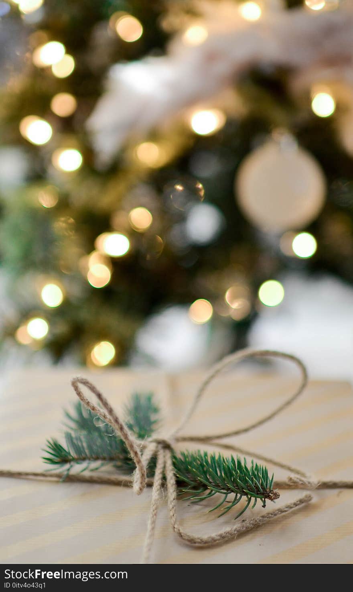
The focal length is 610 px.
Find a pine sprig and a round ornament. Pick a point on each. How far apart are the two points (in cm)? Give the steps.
Pine sprig: at (186, 464), depth: about 30.9 cm
Round ornament: at (279, 187), depth: about 54.7 cm
Offset in the image plane: about 20.3 cm
Depth offset = 54.7 - 30.9 = 23.8 cm
Straight-line distance = sqrt(offset in the image plane^2 + depth offset^2) = sqrt(20.3^2 + 23.8^2) = 31.3 cm
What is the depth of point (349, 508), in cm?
30.4
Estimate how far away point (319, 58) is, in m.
0.534
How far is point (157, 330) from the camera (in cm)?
77.3
